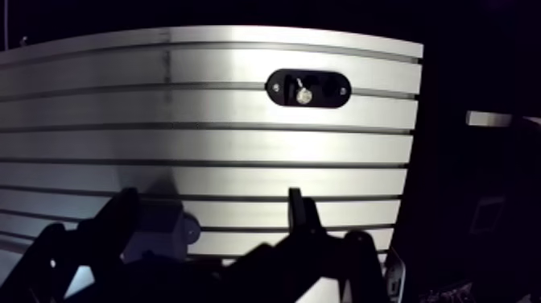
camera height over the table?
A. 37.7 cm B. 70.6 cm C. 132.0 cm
A.

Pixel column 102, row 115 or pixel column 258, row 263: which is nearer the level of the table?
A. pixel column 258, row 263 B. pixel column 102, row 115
B.

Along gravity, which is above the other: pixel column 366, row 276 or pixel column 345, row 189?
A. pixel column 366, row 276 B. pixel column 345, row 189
A.

